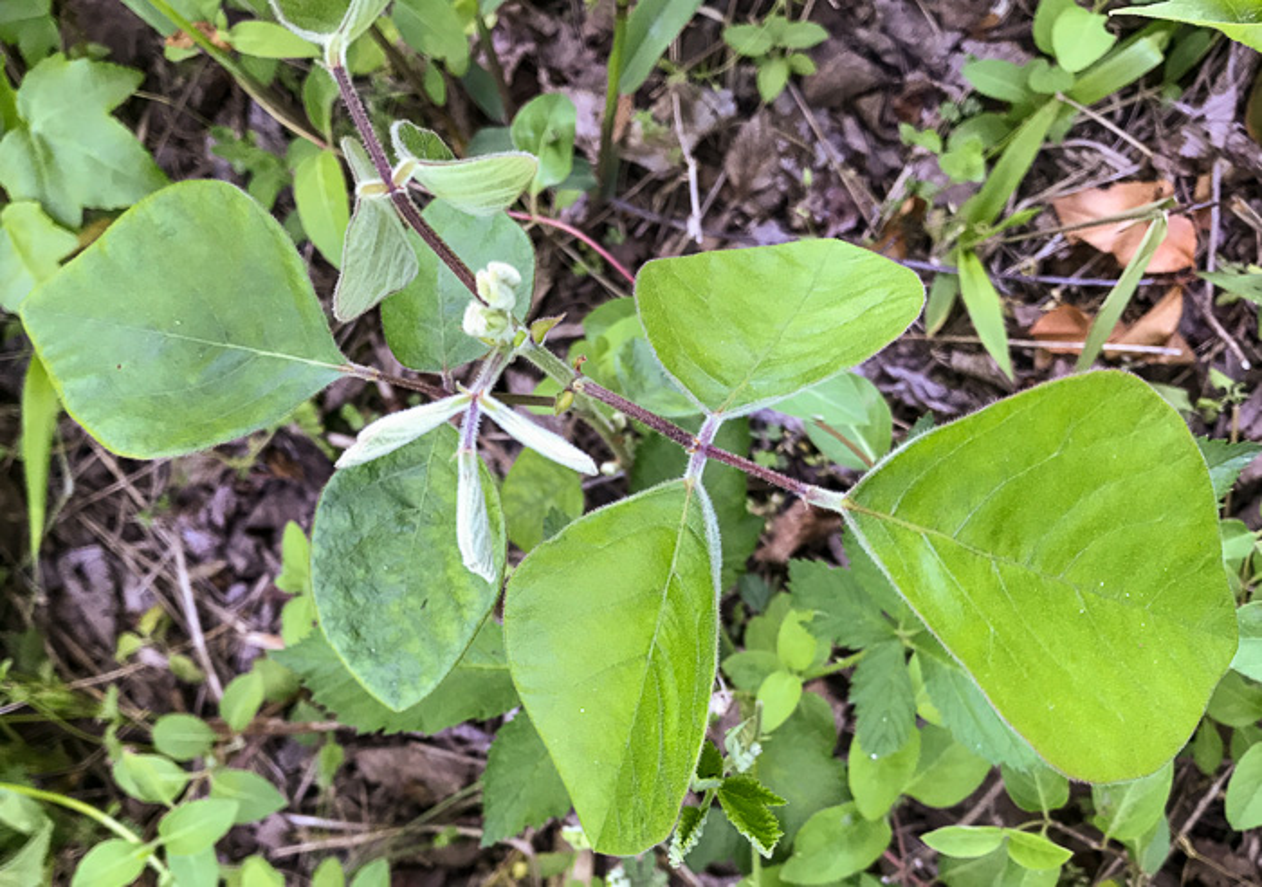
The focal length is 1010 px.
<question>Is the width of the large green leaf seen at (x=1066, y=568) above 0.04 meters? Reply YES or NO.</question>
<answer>YES</answer>
